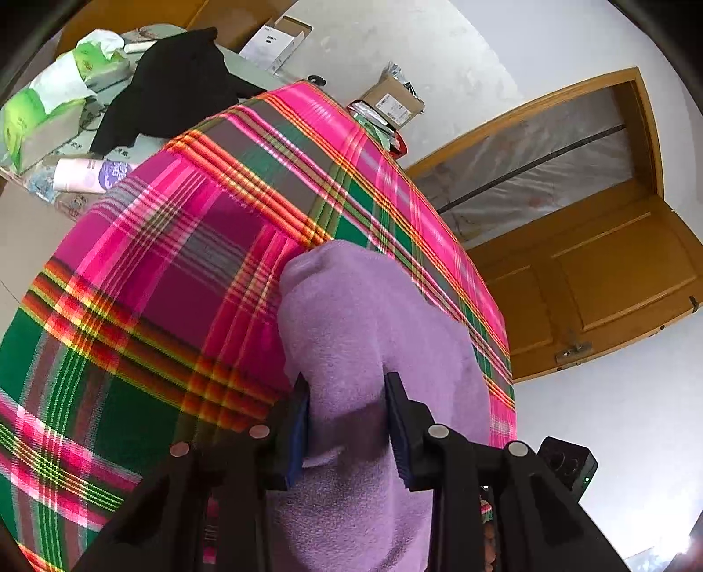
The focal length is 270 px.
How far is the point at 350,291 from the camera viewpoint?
0.432 feet

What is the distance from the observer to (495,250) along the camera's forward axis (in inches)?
61.72

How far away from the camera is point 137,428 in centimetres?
7.6

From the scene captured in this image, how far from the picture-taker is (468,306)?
0.447 meters

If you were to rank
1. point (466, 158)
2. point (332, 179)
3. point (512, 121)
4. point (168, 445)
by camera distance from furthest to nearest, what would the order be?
point (466, 158), point (512, 121), point (332, 179), point (168, 445)

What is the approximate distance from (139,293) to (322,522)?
12.2cm

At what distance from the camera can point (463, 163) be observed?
129.3cm

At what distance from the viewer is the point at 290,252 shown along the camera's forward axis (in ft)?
0.556

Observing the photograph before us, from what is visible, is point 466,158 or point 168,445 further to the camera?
point 466,158

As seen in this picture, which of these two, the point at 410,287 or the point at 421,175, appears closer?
the point at 410,287

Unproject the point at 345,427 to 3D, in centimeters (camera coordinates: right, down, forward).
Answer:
(-0.1, 4.6, 9.7)

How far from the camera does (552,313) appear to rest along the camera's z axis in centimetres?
99.8

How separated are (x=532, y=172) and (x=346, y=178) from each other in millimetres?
1602

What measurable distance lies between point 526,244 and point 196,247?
1777mm

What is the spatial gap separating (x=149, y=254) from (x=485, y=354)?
0.508 meters

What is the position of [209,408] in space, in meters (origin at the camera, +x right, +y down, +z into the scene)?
(-0.063, 0.045, 0.105)

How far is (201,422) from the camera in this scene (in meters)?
0.100

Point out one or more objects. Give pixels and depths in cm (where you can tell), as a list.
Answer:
- wooden door (606,281)
- white tube (88,175)
- purple fleece garment (364,334): 12.0 cm
- black garment (176,84)
